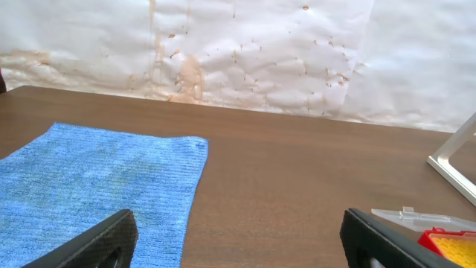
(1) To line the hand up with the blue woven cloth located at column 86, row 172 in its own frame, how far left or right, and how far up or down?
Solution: Left by 22.9 cm; down by 13.2 cm.
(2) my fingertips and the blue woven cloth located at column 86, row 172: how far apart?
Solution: 33.5 cm.
